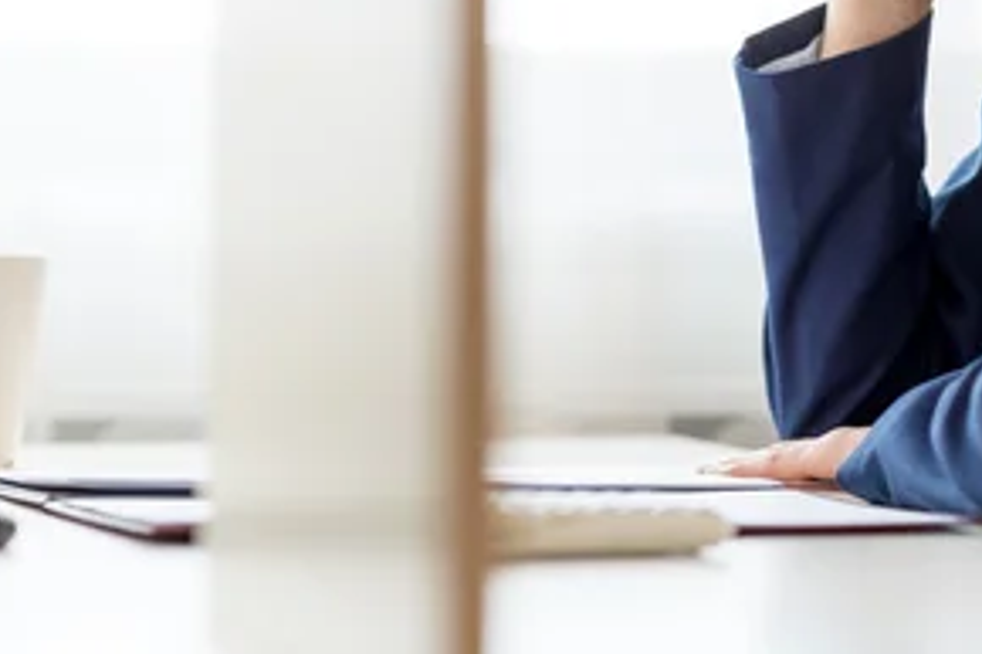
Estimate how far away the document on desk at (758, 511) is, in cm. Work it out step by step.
Edge pixels: (498, 494), (963, 526)
Real size: about 16.7 cm
Apparent size = sqrt((963 - 498)^2 + (526 - 494)^2) = 466 px
Focal length: about 4420 px
Depth = focal length * real size / apparent size = 4420 * 16.7 / 466 = 158.4 cm
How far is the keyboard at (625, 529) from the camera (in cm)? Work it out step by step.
Edge pixels: (490, 529), (731, 529)
Real size: about 8.0 cm
Apparent size = 731 - 490 = 241 px
Depth = focal length * real size / apparent size = 4420 * 8.0 / 241 = 146.7 cm
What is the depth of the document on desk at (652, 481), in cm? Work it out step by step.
Edge pixels: (487, 479), (775, 481)
Real size: about 11.0 cm
Apparent size = sqrt((775 - 487)^2 + (481 - 479)^2) = 288 px
Depth = focal length * real size / apparent size = 4420 * 11.0 / 288 = 168.8 cm
